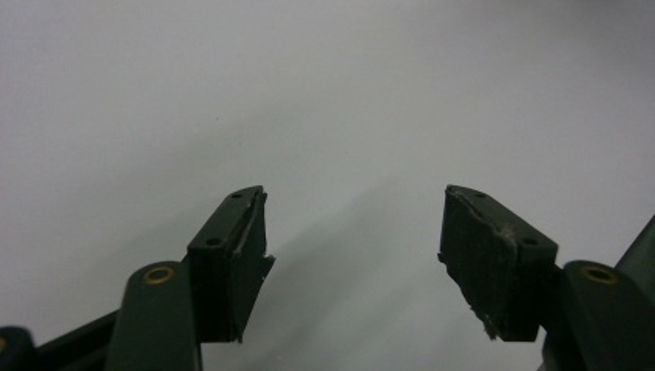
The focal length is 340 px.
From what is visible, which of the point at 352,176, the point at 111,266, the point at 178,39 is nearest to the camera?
the point at 111,266

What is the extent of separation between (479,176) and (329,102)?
0.272 ft

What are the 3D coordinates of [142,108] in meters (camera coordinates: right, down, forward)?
(-0.084, -0.035, 0.151)

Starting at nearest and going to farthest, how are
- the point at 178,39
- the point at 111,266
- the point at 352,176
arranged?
the point at 111,266 → the point at 352,176 → the point at 178,39

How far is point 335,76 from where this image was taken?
177 millimetres

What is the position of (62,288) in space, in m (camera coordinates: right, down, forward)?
(-0.092, 0.036, 0.115)

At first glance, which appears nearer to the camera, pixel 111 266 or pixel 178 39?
pixel 111 266

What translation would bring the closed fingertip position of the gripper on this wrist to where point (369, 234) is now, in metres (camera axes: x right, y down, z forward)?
(0.008, 0.013, 0.028)

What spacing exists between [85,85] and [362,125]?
0.13 meters

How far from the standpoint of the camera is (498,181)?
16.4 cm

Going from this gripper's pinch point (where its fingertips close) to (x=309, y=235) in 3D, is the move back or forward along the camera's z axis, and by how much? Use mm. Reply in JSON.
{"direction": "forward", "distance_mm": 24}

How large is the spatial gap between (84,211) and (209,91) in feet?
0.24

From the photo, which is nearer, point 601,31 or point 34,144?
point 34,144

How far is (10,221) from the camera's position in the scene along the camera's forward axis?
0.12 m

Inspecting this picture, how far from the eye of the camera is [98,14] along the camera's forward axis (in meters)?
0.17

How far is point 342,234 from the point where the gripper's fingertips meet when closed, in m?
0.03

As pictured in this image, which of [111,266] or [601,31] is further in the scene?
[601,31]

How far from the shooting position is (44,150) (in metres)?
0.14

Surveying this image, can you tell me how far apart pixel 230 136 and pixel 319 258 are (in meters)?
0.07

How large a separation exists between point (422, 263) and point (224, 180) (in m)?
0.09

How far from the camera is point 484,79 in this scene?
0.19m

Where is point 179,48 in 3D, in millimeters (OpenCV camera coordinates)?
(-76, -70, 171)

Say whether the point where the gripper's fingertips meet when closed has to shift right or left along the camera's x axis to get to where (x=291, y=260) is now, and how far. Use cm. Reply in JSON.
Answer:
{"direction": "left", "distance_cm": 2.4}

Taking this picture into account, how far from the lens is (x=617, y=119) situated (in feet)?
0.65

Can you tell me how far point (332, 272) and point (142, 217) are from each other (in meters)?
0.08

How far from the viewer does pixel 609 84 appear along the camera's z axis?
212 millimetres

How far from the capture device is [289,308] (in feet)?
0.41
